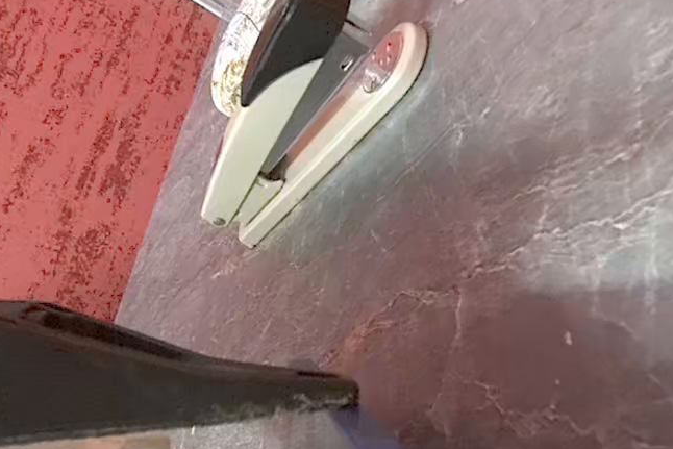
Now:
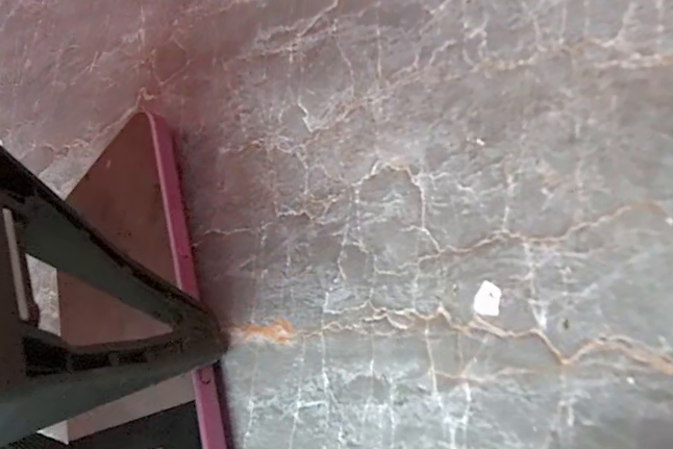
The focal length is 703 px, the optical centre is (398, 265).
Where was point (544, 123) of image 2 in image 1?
out of view
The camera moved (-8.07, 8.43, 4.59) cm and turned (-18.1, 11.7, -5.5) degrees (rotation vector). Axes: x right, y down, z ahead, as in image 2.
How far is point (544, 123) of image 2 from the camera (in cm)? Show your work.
Match in image 1: out of view, so can't triangulate
Estimated depth: about 15.9 cm
